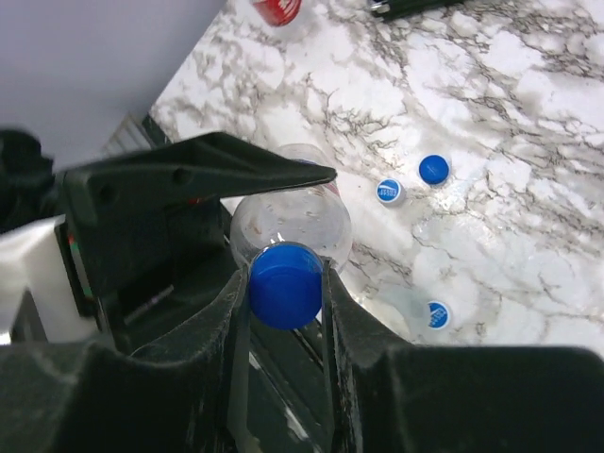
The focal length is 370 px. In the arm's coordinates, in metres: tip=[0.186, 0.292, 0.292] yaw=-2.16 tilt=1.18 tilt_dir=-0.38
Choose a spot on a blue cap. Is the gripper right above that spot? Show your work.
Blue cap: at (286, 271)
Spot straight below the gripper: (419, 304)
Offset right in the picture ≈ 0.009 m (measured in the arm's xy plane; from this camera angle, the point appears left of the landing spot)
Offset up in the picture ≈ 0.000 m
Picture right, in the arm's axes = (cos(yaw), sin(yaw)) = (cos(-2.16), sin(-2.16)) = (-0.556, -0.831)
Picture up, in the arm's axes = (-sin(yaw), cos(yaw)) = (0.831, -0.556)
Move = offset right × picture right + offset up × picture up = 0.009 × (-0.556, -0.831) + 0.000 × (0.831, -0.556) = (-0.005, -0.007) m
Target = tip + move = (0.186, 0.292) + (-0.005, -0.007) = (0.181, 0.285) m
Length of the move = √((-0.005)² + (-0.007)²) = 0.009 m
Lined up (within 0.02 m)? 0.009 < 0.02, so yes
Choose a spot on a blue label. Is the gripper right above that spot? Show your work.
Blue label: at (439, 313)
Spot straight below the gripper: (419, 304)
Offset right in the picture ≈ 0.018 m
Offset up in the picture ≈ -0.009 m
Picture right, in the arm's axes = (cos(yaw), sin(yaw)) = (cos(-2.16), sin(-2.16)) = (-0.556, -0.831)
Picture up, in the arm's axes = (-sin(yaw), cos(yaw)) = (0.831, -0.556)
Move = offset right × picture right + offset up × picture up = 0.018 × (-0.556, -0.831) + (-0.009) × (0.831, -0.556) = (-0.017, -0.010) m
Target = tip + move = (0.186, 0.292) + (-0.017, -0.010) = (0.169, 0.282) m
Length of the move = √((-0.017)² + (-0.010)²) = 0.01972 m
Lined up (within 0.02 m)? 0.01972 < 0.02, so yes
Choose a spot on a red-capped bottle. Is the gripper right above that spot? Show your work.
Red-capped bottle: at (277, 13)
Spot straight below the gripper: (419, 304)
Offset right in the picture ≈ -0.132 m
Offset up in the picture ≈ 0.370 m
Picture right, in the arm's axes = (cos(yaw), sin(yaw)) = (cos(-2.16), sin(-2.16)) = (-0.556, -0.831)
Picture up, in the arm's axes = (-sin(yaw), cos(yaw)) = (0.831, -0.556)
Move = offset right × picture right + offset up × picture up = -0.132 × (-0.556, -0.831) + 0.370 × (0.831, -0.556) = (0.381, -0.096) m
Target = tip + move = (0.186, 0.292) + (0.381, -0.096) = (0.567, 0.196) m
Length of the move = √(0.381² + (-0.096)²) = 0.393 m
Lined up (within 0.02 m)? 0.393 ≥ 0.02, so no
